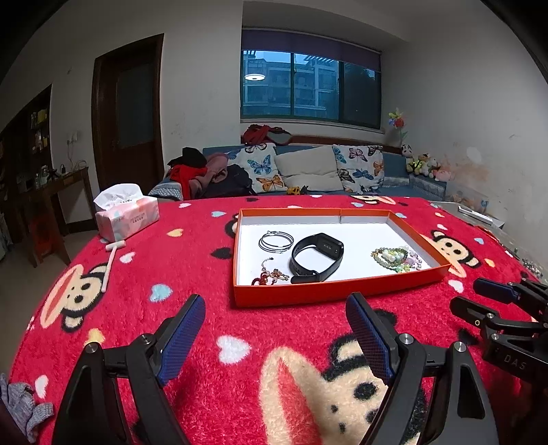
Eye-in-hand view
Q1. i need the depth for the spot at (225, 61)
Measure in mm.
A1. It's 1442 mm away.

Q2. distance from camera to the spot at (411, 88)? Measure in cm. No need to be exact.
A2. It's 173 cm away.

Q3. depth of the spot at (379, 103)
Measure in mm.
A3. It's 2436 mm away.

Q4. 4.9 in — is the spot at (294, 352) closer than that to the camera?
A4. Nope

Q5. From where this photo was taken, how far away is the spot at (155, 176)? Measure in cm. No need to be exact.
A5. It's about 197 cm away.

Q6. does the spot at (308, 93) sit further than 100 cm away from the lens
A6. Yep

